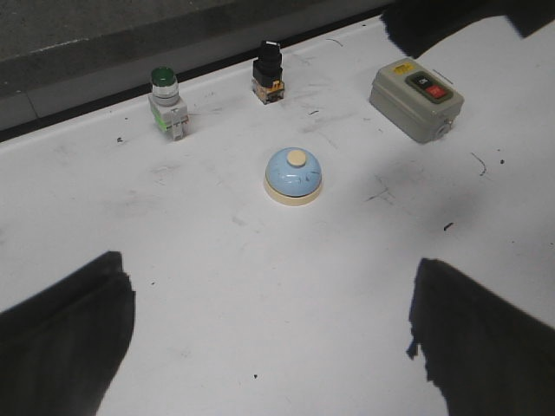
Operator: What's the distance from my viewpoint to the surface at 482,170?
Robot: The surface at 482,170 sits about 19.4 in away.
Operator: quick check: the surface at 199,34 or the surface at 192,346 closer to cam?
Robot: It's the surface at 192,346.
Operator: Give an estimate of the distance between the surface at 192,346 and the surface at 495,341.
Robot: ~12.2 in
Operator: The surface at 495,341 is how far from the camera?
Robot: Roughly 2.9 in from the viewpoint.
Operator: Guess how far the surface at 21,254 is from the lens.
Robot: Close to 15.2 in.
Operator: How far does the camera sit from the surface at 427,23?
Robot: Its depth is about 10.4 in.
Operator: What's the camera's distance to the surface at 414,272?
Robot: Roughly 15.9 in from the viewpoint.
